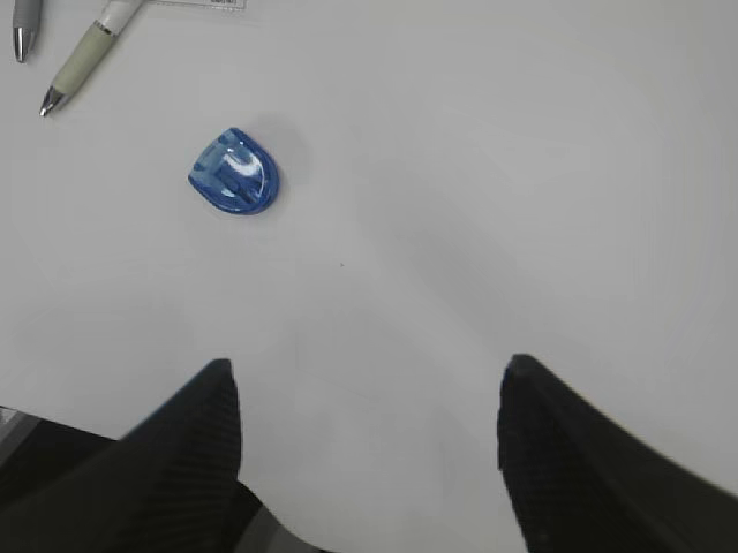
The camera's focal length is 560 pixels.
Compared with the jaws, the blue pencil sharpener @ (234,173) is off to the left.
Measured along the approach axis, the fingertips are short of the blue pencil sharpener @ (234,173) by 6.7 inches.
